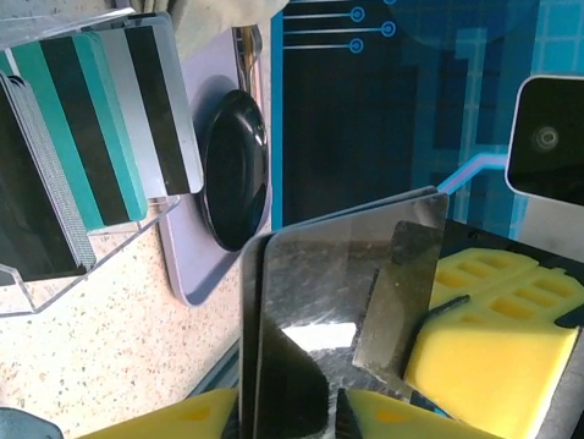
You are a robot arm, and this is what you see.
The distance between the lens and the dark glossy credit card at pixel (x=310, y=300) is 8.3 cm.
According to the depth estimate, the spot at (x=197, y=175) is 25.4 cm from the camera.
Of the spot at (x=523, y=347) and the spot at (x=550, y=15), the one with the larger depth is the spot at (x=550, y=15).
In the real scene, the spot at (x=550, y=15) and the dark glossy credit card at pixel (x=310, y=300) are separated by 59.4 cm, point to point.
